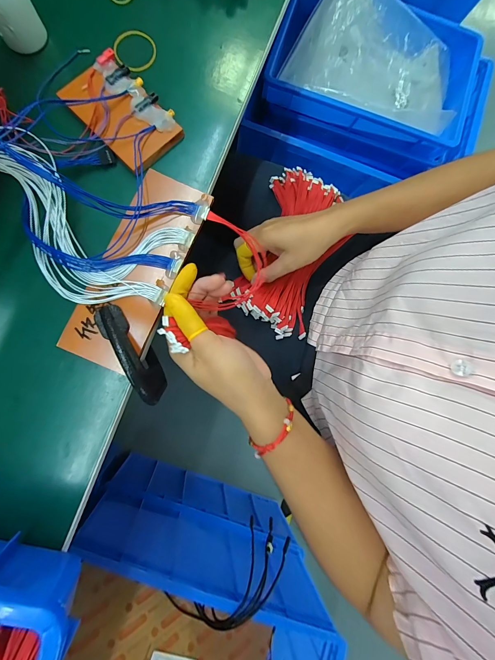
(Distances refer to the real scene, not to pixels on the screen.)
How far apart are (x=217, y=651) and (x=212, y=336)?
82.8 cm

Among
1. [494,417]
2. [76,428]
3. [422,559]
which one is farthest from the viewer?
[76,428]

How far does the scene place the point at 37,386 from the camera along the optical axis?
0.279 meters

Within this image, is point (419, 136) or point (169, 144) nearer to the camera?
point (169, 144)

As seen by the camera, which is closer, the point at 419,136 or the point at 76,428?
the point at 76,428

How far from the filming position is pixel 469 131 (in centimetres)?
66.6

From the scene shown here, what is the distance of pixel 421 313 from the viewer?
25.3 cm

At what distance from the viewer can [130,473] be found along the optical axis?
84.8 centimetres

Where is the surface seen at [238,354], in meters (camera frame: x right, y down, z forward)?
(-0.010, 0.018, 0.282)

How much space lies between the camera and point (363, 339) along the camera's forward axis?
297 mm

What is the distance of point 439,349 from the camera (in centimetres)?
24.1

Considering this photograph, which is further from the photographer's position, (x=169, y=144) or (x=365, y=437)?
(x=169, y=144)

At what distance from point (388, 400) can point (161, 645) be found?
0.805m

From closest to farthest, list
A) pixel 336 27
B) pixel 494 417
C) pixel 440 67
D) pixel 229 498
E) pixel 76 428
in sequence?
pixel 494 417 → pixel 76 428 → pixel 336 27 → pixel 440 67 → pixel 229 498

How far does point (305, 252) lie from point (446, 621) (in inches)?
12.61

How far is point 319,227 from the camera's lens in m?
0.363

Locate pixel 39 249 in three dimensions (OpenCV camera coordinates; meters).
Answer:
(-0.200, -0.080, 0.265)

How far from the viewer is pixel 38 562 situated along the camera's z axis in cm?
25.5

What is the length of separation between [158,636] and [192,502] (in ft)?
0.778

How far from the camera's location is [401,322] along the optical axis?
264mm

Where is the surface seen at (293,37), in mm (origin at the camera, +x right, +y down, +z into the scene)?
(112, -730, 658)

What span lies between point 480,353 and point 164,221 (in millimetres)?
290
